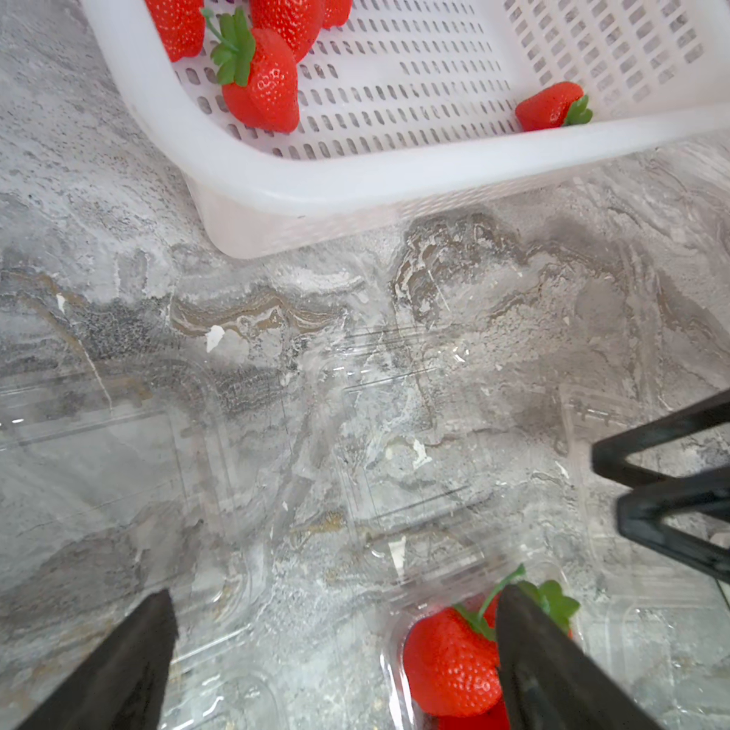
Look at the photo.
Give me the fingertip distance to the white basket located at [411, 160]. Give it in mm. Reply in plain English. Measured at the fingertips, my distance to the white basket located at [411, 160] is 122 mm.
